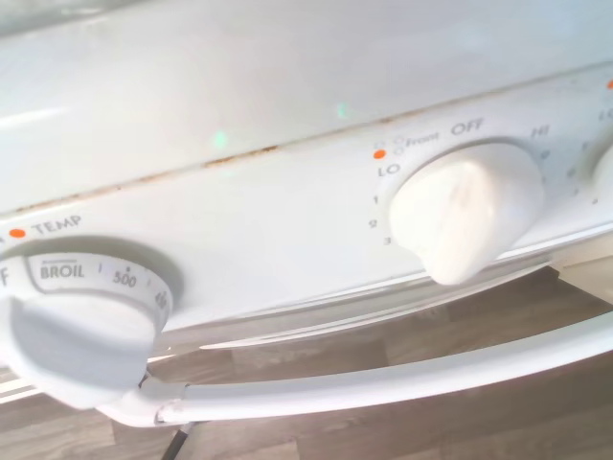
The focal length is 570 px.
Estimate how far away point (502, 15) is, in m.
0.143
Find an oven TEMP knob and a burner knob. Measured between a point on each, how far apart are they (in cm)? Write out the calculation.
Oven TEMP knob: at (80, 325), depth: about 17.0 cm
Burner knob: at (465, 210), depth: about 17.2 cm
Gap across the image: about 11.9 cm
Depth gap = 17.2 - 17.0 = 0.2 cm
Distance = sqrt(gap across the image^2 + depth gap^2) = sqrt(11.9^2 + 0.2^2) = 11.9 cm
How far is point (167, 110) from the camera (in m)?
0.142
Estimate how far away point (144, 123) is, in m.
0.143
